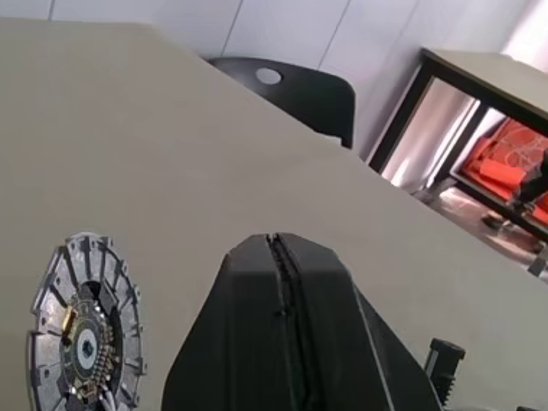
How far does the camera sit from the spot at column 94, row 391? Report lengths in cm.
Maybe 20.6 centimeters.
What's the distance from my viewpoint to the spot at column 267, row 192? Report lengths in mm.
The spot at column 267, row 192 sits about 528 millimeters away.
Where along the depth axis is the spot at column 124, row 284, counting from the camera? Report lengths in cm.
Close to 24.0 centimeters.
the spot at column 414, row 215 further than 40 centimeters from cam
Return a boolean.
True
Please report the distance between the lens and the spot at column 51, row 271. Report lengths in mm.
About 186 millimeters from the camera.
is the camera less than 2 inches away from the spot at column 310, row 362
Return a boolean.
False
